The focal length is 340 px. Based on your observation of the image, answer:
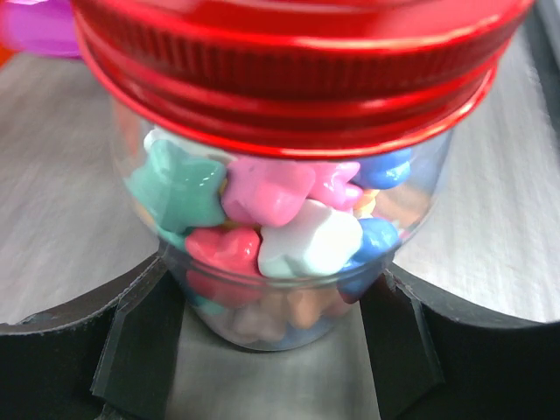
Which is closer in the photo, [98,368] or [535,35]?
[98,368]

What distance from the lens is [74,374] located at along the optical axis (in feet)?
0.207

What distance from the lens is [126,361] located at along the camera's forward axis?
8.4 centimetres

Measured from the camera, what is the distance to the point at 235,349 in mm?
135

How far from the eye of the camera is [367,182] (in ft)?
0.258

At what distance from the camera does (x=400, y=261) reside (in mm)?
161

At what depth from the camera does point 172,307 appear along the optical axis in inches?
4.78

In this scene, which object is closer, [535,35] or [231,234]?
[231,234]

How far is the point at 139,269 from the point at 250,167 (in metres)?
0.065

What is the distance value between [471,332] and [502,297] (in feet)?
0.387

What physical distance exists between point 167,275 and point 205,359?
0.041m

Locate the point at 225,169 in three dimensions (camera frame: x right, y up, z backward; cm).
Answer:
(-1.2, 0.9, -7.2)

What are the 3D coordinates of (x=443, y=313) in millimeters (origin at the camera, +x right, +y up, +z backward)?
(36, -22, -75)

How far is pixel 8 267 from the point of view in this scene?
0.472ft

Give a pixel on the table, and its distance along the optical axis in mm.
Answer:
[61, 175], 169 mm

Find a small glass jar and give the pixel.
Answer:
(289, 324)

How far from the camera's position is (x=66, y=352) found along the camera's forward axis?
0.198 ft

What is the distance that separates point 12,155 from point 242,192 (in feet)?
0.539

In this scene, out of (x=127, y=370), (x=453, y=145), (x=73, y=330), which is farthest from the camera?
(x=453, y=145)
